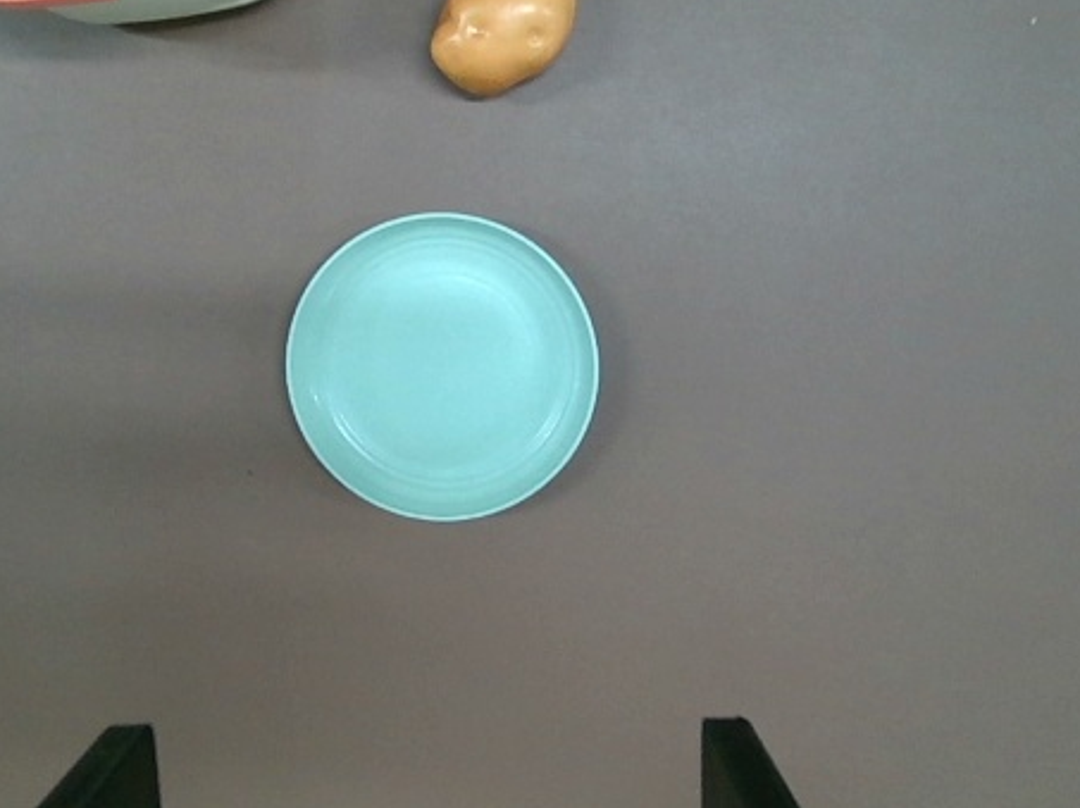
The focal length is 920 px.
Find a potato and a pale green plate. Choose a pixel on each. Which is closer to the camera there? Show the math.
Potato: at (504, 22), depth ≈ 51.2 cm
Pale green plate: at (442, 356), depth ≈ 59.6 cm
Compare the depths: 51.2 < 59.6
Answer: potato
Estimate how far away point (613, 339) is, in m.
0.603
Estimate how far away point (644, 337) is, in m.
0.602
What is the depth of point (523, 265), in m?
0.579
